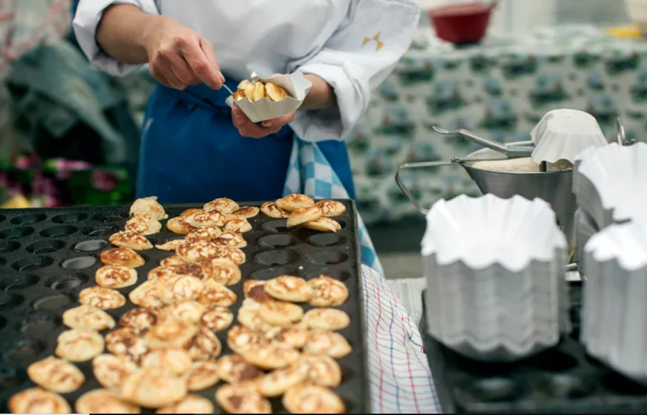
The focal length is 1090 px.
Quick one: the dispenser handle at pixel (419, 166) or the blue checkered cloth at pixel (324, 187), which is farther out from the camera?
That would be the blue checkered cloth.
The dispenser handle at pixel (419, 166) less wide than 0.2 m? True or false?
True
Distance of the dispenser handle at pixel (419, 166) relative to the blue checkered cloth at pixel (324, 187)? (Unit: m)
Estimated: 0.50 m.
